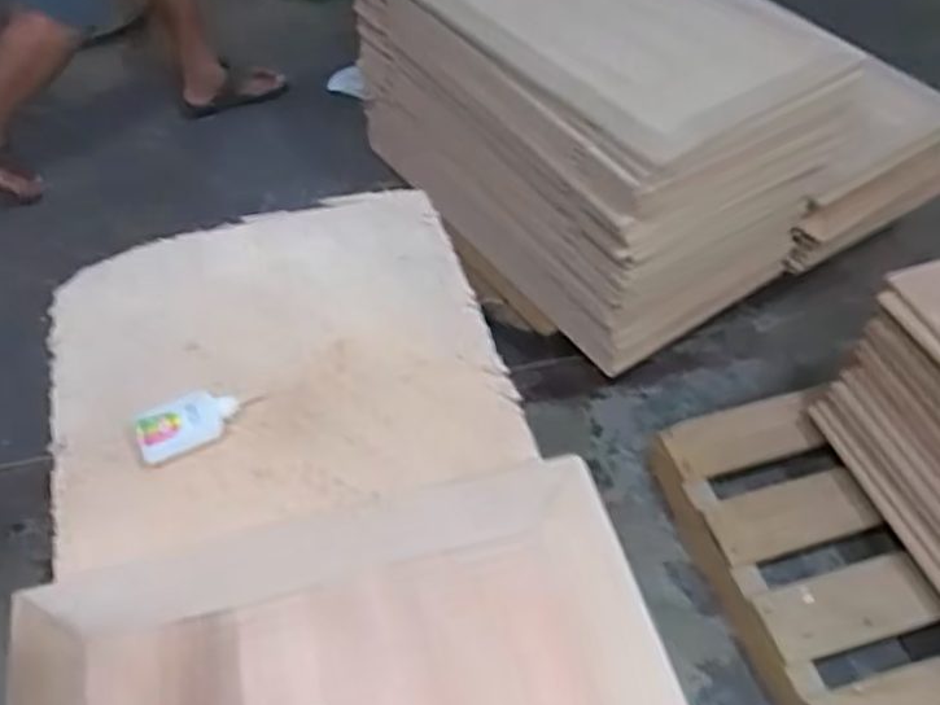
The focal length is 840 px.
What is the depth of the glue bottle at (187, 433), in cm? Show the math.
Edge pixels: (137, 445), (241, 402)
Real span: about 8.6 cm
Span in pixels = sqrt((241 - 137)^2 + (445 - 402)^2) = 113 px
Distance = focal length * real span / span in pixels = 840 * 8.6 / 113 = 63.9 cm
